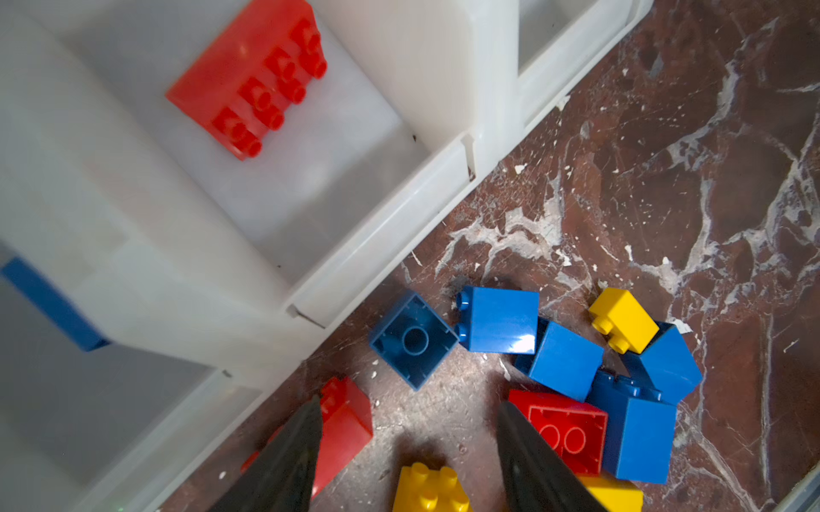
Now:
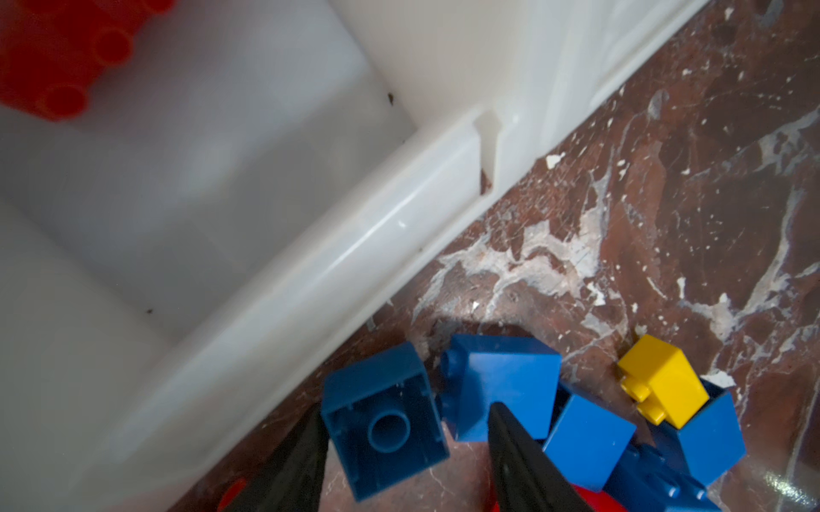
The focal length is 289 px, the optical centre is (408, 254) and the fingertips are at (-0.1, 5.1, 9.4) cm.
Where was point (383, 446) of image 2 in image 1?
[412, 351]
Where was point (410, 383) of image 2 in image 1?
[425, 307]
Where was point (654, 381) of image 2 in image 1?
[612, 314]
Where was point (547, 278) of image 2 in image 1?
[525, 246]
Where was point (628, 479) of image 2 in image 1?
[602, 388]
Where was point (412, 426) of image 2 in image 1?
[429, 337]
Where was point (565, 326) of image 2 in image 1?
[543, 281]
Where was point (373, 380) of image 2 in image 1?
[402, 306]
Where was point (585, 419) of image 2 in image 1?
[562, 340]
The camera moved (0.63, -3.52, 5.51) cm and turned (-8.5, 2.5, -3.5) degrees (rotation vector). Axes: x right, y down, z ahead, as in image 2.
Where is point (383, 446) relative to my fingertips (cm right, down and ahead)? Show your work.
Match in image 1: (412, 351)
Lens distortion: small
Corrected for the turn = (412, 351) rotated by (8.5, -2.5, 3.5) degrees = (395, 305)
Disparity in y = 305 - 446 = -141 px
Pixels from centre = 305 - 254 = 51 px
Depth = (focal length * move down - pixels from centre * move ahead) / disparity = (289 * (-3.52) - 51 * 5.51) / (-141) = (-1017.28 - 281.01) / (-141) = -1298.29 / (-141) = 9.2 cm
Right of the camera: about -0.8 cm
Down from the camera: about 5.8 cm
From the fingertips = (right, down, depth) - fingertips = (-0.8, 5.8, 9.2) - (-0.1, 5.1, 9.4) = (-0.7, 0.7, -0.2) cm
If I closed now, would that point be between the fingertips? yes
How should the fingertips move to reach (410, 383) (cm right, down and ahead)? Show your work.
Match in image 1: (425, 307)
Lens distortion: small
Corrected for the turn = (425, 307) rotated by (8.5, -2.5, 3.5) degrees = (410, 264)
Disparity in y = 264 - 383 = -119 px
Pixels from centre = 264 - 254 = 10 px
Depth = (focal length * move down - pixels from centre * move ahead) / disparity = (289 * (-3.52) - 10 * 5.51) / (-119) = (-1017.28 - 55.1) / (-119) = -1072.38 / (-119) = 9.0 cm
Right of the camera: about 0.0 cm
Down from the camera: about 3.8 cm
From the fingertips = (right, down, depth) - fingertips = (0.0, 3.8, 9.0) - (-0.1, 5.1, 9.4) = (0.1, -1.3, -0.4) cm
If I closed now, would that point be between the fingertips? maybe
